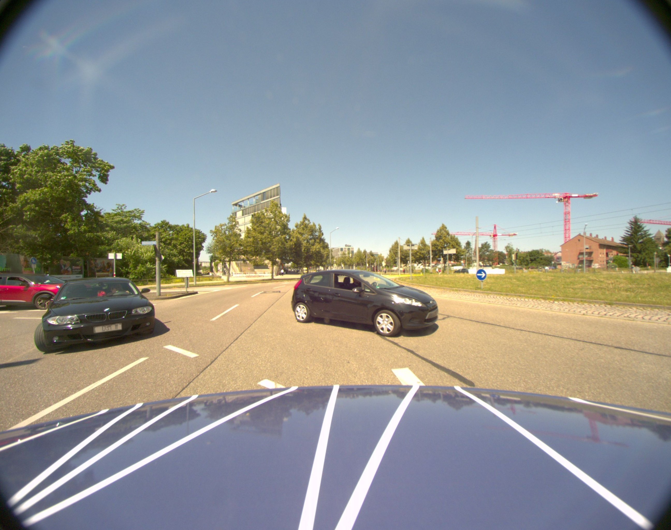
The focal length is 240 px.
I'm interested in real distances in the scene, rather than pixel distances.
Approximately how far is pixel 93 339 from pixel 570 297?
14.0 metres

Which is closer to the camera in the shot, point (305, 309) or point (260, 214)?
point (305, 309)

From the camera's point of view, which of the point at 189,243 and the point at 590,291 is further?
the point at 189,243

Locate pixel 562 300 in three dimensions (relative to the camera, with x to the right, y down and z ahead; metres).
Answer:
(8.11, 1.18, 8.46)

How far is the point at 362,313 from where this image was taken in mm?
5562

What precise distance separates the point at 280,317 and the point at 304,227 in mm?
38848

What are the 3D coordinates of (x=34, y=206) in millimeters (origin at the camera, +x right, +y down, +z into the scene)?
(-27744, -5564, 21600)

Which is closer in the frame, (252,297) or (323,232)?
(252,297)

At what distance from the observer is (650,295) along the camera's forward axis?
8681 millimetres

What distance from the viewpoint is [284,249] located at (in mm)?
36619

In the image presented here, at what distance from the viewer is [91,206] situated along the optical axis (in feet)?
76.7

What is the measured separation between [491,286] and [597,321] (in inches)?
296

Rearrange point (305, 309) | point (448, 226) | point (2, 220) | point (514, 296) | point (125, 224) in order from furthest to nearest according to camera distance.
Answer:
1. point (448, 226)
2. point (125, 224)
3. point (2, 220)
4. point (514, 296)
5. point (305, 309)

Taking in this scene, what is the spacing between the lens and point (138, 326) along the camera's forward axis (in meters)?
5.13

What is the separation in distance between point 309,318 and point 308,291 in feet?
2.31

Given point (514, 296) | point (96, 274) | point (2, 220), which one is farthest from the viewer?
point (96, 274)

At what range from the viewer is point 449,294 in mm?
11631

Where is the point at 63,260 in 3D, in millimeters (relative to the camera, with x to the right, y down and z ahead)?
(-30004, -744, 25823)

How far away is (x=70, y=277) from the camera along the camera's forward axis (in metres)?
26.7

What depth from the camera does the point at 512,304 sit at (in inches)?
345

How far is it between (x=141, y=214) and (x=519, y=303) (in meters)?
68.9

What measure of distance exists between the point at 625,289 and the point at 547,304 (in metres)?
5.85

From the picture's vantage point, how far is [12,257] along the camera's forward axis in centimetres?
2140
